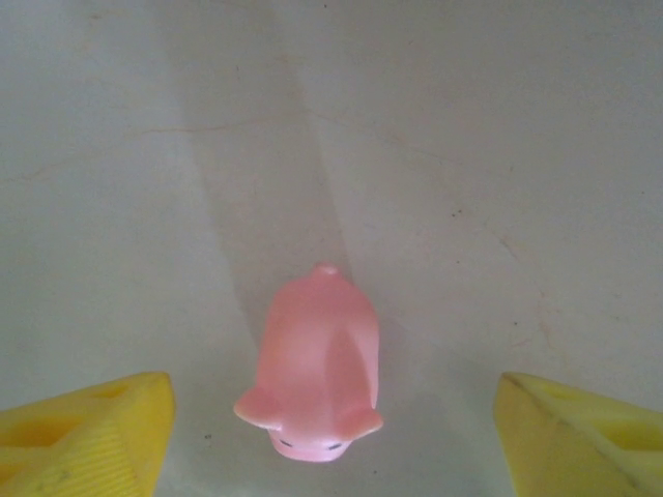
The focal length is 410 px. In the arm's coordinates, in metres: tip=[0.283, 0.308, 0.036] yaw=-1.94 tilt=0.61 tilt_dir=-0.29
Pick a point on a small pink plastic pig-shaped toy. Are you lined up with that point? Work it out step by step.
Small pink plastic pig-shaped toy: pixel (312, 398)
Where the gripper would land if lowered vertically: (335, 393)
Offset right in the image: about -0.005 m
Offset up in the image: about 0.000 m
Image right, in the arm's axes = (cos(yaw), sin(yaw)) = (cos(-1.94), sin(-1.94)) = (-0.361, -0.933)
Image up, in the arm's axes = (-sin(yaw), cos(yaw)) = (0.933, -0.361)
Move = offset right * image right + offset up * image up = -0.005 * (-0.361, -0.933) + 0.000 * (0.933, -0.361) = (0.002, 0.005) m
Goal = tip + move = (0.283, 0.308) + (0.002, 0.005) = (0.285, 0.313) m
Distance to move = sqrt(0.002^2 + 0.005^2) = 0.005 m
Lined up (within 0.02 m)? 0.005 < 0.02, so yes
